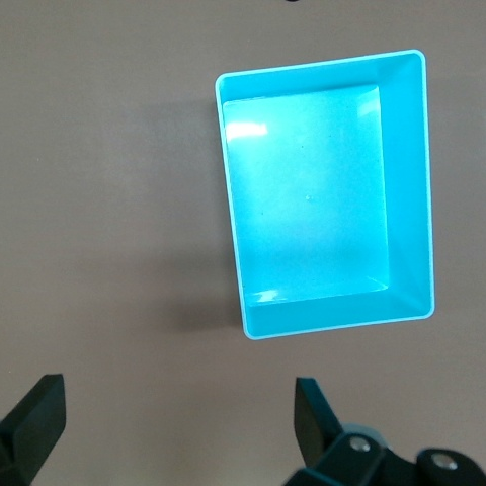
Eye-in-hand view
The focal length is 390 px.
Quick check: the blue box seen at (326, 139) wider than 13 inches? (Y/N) N
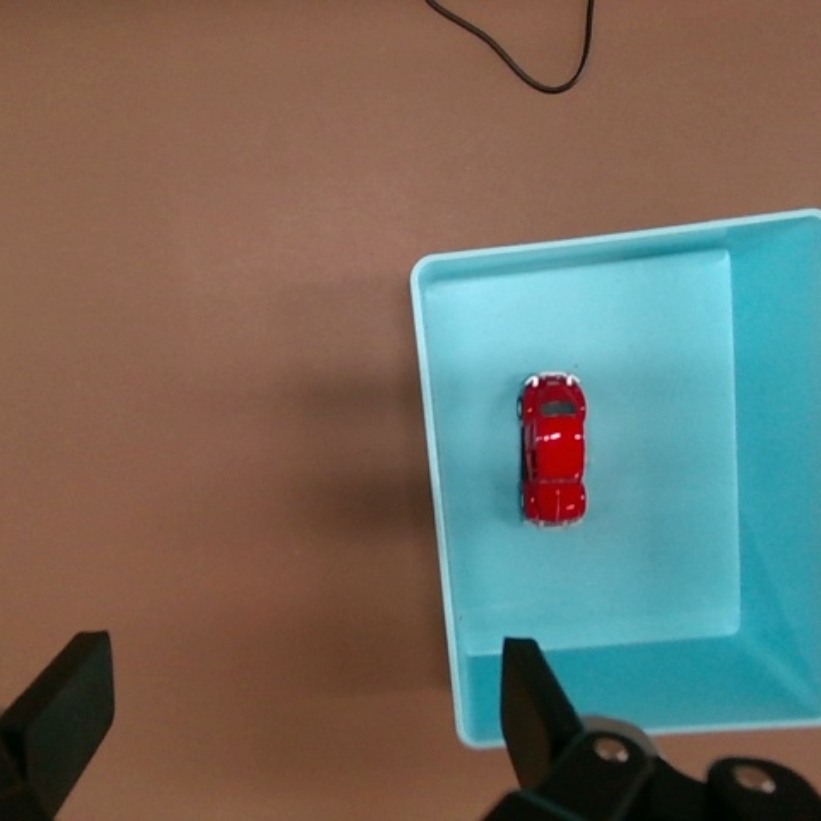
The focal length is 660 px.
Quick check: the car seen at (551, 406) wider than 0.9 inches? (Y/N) Y
